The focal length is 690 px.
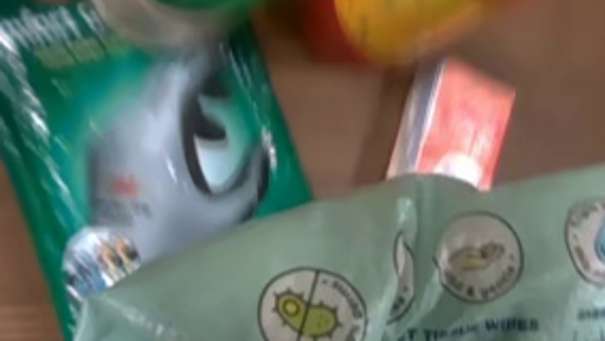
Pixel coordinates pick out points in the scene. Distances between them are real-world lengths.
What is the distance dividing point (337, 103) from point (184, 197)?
10.2 centimetres

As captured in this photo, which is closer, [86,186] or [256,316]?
[256,316]

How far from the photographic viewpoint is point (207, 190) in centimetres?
31.4

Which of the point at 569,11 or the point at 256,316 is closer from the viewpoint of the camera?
the point at 256,316

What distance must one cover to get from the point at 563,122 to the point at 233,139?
0.23m

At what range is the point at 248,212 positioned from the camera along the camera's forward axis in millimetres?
324

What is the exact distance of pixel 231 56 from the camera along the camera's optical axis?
330 mm

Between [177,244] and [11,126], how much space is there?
84 millimetres

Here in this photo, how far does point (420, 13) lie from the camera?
28.4 centimetres

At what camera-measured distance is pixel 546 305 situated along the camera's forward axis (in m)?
0.10

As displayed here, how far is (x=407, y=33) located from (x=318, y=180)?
0.310ft

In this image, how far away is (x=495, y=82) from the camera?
41.3cm

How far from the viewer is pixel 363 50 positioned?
1.059ft

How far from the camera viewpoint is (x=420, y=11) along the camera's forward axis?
0.928 feet

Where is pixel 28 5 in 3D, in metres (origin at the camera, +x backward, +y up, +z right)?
(-0.289, 0.069, -0.114)

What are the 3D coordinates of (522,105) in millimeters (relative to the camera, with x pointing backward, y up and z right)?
(-420, 40, 135)

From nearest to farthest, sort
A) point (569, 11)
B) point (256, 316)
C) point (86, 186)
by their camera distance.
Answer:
point (256, 316) < point (86, 186) < point (569, 11)

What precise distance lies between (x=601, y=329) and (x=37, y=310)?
0.26 m

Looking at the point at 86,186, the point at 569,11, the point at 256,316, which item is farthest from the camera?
the point at 569,11

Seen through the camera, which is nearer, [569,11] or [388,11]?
[388,11]

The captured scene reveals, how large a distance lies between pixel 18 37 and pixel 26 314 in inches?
4.57

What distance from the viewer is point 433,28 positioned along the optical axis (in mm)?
293

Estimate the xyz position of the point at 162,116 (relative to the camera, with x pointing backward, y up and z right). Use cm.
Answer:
(-31.0, 2.4, -6.2)
